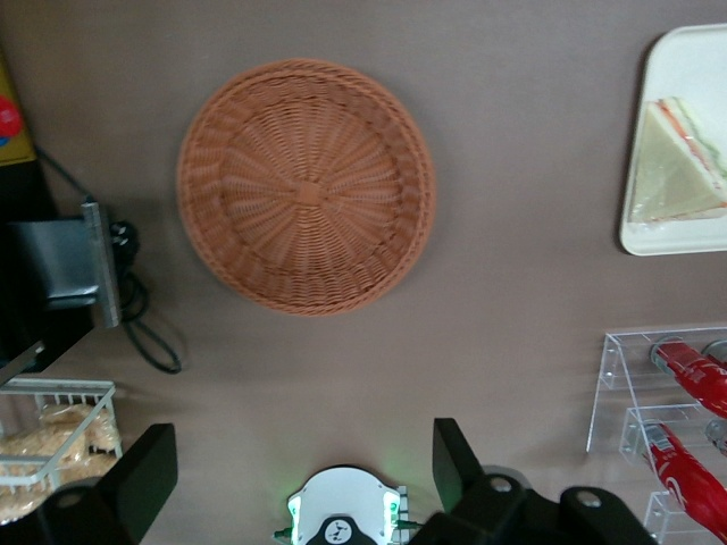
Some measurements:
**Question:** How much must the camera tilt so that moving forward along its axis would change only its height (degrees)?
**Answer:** 22

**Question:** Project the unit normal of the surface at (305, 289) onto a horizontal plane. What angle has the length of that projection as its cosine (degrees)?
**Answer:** 38

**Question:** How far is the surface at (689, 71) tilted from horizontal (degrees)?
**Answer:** 0

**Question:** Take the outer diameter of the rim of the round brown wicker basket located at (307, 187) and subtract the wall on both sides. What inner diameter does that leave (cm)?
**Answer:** 27.4

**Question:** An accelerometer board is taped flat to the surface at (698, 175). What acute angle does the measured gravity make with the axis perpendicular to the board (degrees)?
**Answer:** 1

